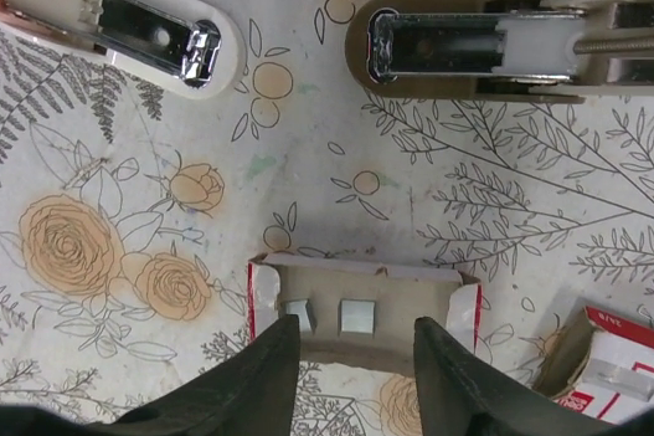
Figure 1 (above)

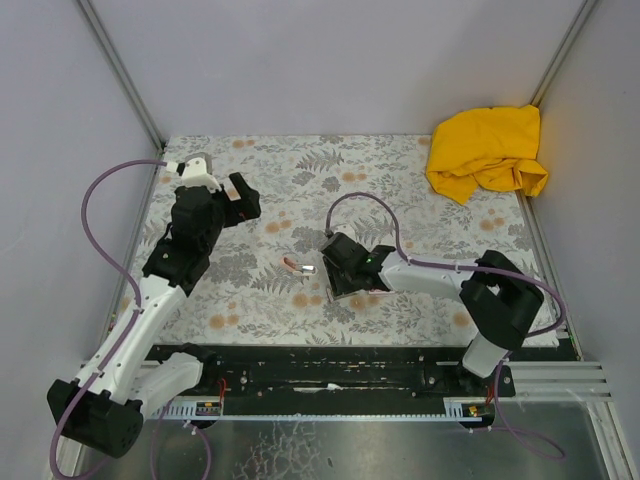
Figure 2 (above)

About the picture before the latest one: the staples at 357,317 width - 12 millimeters
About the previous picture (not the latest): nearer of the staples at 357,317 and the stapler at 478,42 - the stapler
